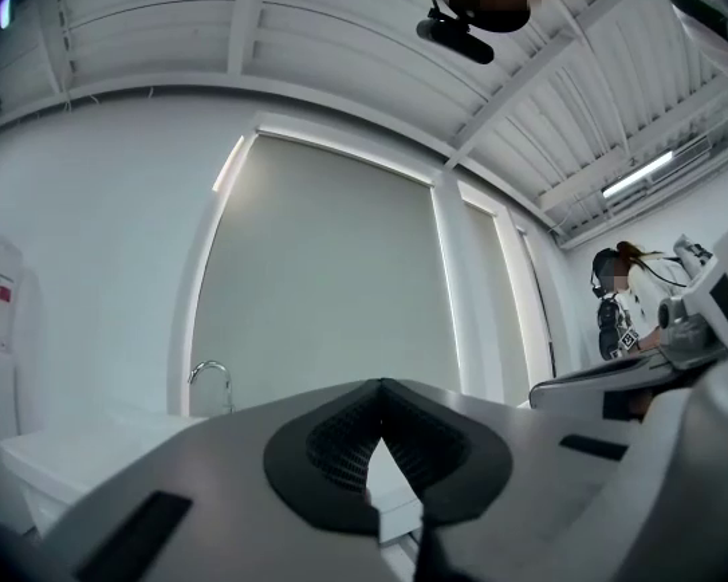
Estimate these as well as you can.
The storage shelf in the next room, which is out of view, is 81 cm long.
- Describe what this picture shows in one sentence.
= A wide-angle view from a gripper shows a white room with covered windows, a metal faucet on the left, a beamed ceiling, and a person wearing headphones beside some equipment on the right.
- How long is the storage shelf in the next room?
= 81 cm
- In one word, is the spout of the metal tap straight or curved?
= Curved
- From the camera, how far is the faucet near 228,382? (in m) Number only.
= 0.57
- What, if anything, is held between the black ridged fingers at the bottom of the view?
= The fingers are not holding anything.
